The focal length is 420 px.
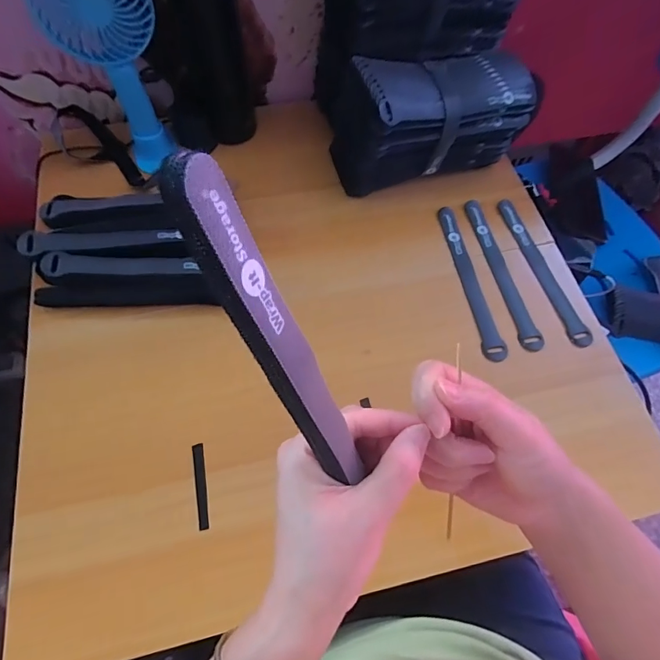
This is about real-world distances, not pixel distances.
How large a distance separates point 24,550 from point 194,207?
38.4 centimetres

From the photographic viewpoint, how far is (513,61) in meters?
0.520

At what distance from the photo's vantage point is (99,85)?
571 mm

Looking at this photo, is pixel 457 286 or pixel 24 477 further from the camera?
pixel 457 286

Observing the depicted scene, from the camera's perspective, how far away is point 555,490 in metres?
0.232

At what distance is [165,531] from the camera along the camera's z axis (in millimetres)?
397

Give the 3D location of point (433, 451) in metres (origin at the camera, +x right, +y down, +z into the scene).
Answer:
(0.057, 0.067, 0.229)

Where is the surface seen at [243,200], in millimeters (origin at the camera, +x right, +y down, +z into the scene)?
(-109, -164, 527)

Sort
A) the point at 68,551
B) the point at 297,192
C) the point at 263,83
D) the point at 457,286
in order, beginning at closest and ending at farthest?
the point at 68,551 → the point at 457,286 → the point at 297,192 → the point at 263,83

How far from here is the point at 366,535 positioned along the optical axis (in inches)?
7.77

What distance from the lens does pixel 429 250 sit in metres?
0.505

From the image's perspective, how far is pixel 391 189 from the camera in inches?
21.31

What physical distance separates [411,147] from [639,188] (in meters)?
0.960

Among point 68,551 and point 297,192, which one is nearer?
point 68,551

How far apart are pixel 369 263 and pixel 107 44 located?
1.213 ft

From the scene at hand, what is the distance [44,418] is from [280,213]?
33.4 cm

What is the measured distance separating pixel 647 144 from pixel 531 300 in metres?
0.937

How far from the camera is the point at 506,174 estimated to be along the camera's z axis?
580 mm

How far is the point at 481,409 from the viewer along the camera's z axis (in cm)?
21.4

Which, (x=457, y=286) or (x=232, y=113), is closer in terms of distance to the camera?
(x=457, y=286)

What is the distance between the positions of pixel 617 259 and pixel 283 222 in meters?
0.522

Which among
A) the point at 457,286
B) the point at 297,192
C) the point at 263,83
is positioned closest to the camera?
the point at 457,286

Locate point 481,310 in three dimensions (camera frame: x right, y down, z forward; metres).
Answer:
(0.170, -0.022, 0.468)
